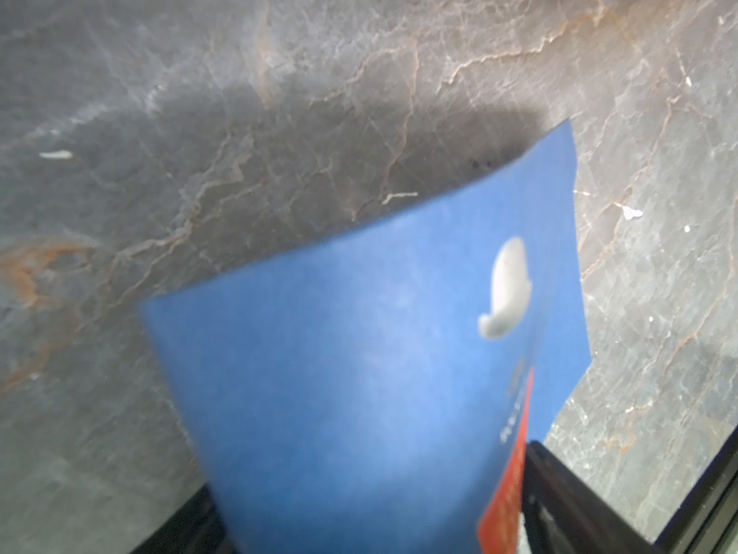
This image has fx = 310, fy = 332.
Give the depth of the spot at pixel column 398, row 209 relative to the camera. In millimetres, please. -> 109mm or so.
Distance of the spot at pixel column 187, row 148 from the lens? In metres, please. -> Approximately 0.087m.
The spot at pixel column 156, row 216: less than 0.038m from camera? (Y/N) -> N
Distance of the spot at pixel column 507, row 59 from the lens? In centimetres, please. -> I'd say 12.0cm.
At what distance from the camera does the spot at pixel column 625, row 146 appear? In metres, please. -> I'd estimate 0.147m.
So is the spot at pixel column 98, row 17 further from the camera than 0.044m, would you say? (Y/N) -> Y
